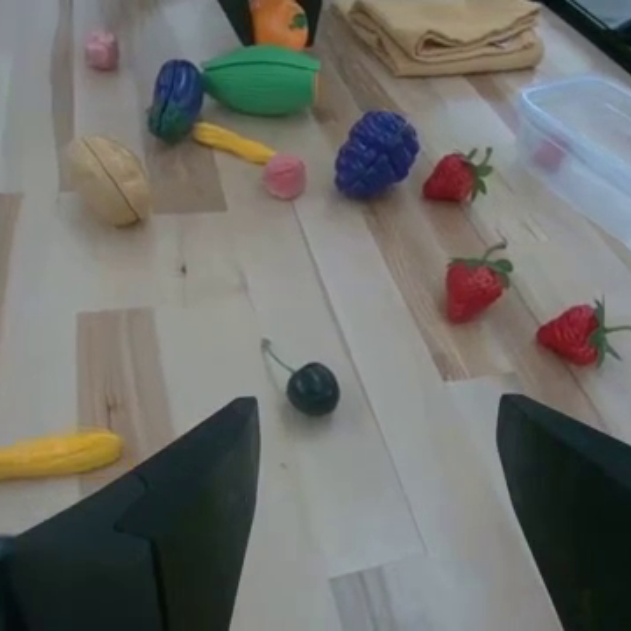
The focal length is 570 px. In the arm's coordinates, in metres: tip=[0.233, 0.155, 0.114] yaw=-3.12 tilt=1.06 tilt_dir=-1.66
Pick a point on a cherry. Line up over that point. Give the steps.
Cherry: pixel (311, 386)
Spot straight below the gripper: (283, 601)
Gap right in the image ≈ 0.007 m
Gap up in the image ≈ 0.087 m
Image right, in the arm's axes = (cos(yaw), sin(yaw)) = (cos(-3.12), sin(-3.12)) = (-1.000, -0.022)
Image up, in the arm's axes = (-sin(yaw), cos(yaw)) = (0.022, -1.000)
Move = gap right × image right + gap up × image up = 0.007 × (-1.000, -0.022) + 0.087 × (0.022, -1.000) = (-0.005, -0.087) m
Target = tip + move = (0.233, 0.155) + (-0.005, -0.087) = (0.228, 0.068) m
Length of the move = √((-0.005)² + (-0.087)²) = 0.087 m
Lined up already (within 0.02 m)? 0.087 ≥ 0.02, so no
